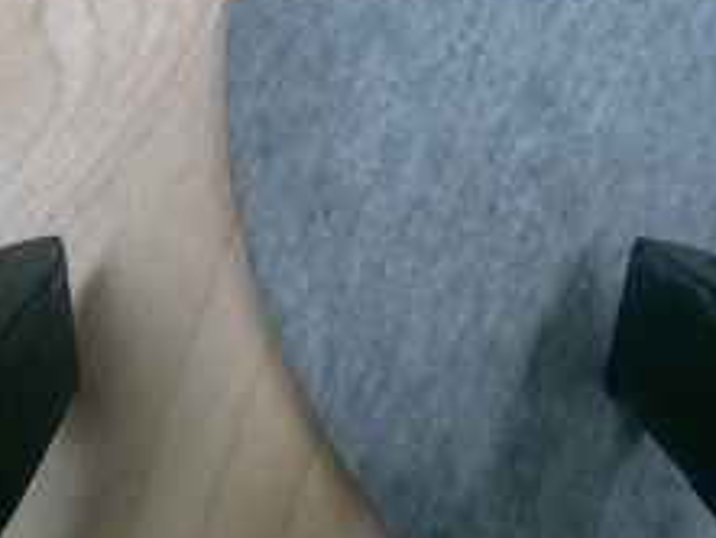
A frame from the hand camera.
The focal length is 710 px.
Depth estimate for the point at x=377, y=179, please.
That's 9.7 cm.
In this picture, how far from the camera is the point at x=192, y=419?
9.9 cm.
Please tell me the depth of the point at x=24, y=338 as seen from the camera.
It's roughly 7.4 cm from the lens.
